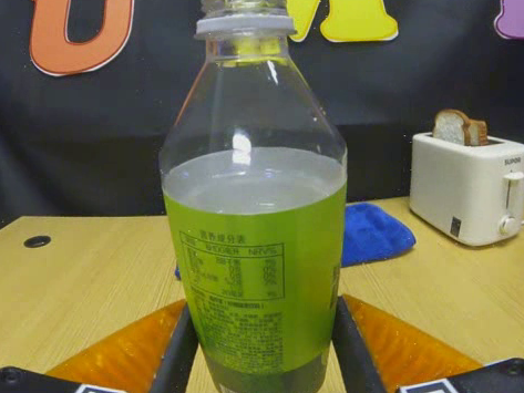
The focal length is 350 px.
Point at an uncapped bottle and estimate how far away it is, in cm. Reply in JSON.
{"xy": [255, 218], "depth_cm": 8.8}
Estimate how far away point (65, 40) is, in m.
0.61
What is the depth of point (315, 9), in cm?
58.5
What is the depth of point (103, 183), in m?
0.65
